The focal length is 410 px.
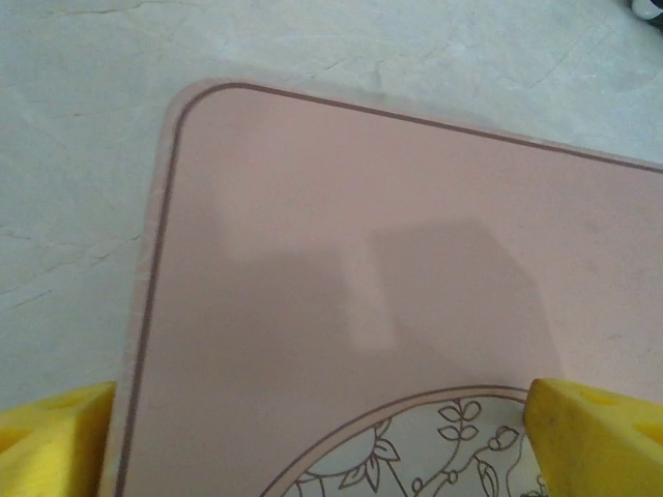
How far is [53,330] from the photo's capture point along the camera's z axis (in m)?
0.147

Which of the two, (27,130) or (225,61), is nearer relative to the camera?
(27,130)

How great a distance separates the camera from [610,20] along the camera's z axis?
261mm

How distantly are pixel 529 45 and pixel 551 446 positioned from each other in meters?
0.236

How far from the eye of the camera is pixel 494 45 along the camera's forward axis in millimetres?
231

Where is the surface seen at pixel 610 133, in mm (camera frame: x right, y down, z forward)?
(170, -70, 240)

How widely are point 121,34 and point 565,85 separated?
0.240 meters

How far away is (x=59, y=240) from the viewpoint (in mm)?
154

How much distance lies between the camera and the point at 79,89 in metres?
0.168

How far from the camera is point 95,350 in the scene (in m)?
0.149

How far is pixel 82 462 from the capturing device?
2.95 inches

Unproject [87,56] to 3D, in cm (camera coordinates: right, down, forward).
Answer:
(-10.2, -8.3, 17.2)

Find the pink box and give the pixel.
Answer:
(363, 260)

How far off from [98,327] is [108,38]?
0.408 feet

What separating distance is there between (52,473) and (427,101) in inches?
8.19

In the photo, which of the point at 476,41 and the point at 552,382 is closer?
the point at 552,382

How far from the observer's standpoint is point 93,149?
164 mm

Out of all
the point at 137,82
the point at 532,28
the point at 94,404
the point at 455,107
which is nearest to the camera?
the point at 94,404
